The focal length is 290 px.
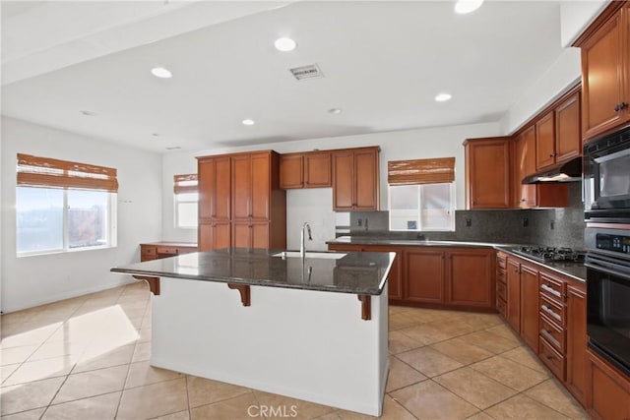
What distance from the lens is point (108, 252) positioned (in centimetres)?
524

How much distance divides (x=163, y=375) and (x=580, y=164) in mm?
3842

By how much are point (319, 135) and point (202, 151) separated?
2.59 meters

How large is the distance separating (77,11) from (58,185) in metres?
3.78

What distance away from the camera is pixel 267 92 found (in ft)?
10.4

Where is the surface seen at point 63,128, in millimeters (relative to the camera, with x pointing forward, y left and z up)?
(4441, 3818, 1240)

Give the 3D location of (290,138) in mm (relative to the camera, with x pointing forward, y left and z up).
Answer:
(5012, 413, 1231)

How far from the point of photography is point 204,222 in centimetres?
512

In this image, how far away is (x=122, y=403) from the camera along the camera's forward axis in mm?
2043

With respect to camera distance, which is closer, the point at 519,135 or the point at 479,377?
the point at 479,377

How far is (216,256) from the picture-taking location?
282 centimetres

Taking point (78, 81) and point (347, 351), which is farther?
point (78, 81)

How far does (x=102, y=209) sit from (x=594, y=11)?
6592 mm

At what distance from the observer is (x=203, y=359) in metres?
2.37

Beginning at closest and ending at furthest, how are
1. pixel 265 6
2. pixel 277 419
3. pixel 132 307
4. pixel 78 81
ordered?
pixel 265 6 < pixel 277 419 < pixel 78 81 < pixel 132 307

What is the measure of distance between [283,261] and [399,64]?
201cm

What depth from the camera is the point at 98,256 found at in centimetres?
509

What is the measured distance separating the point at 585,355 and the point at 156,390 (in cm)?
295

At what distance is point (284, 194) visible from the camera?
5.18m

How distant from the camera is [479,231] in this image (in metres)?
4.24

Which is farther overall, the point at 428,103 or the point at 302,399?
the point at 428,103

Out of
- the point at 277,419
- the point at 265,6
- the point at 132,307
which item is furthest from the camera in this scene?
the point at 132,307

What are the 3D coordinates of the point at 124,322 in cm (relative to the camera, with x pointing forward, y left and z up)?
(363, 236, -139)
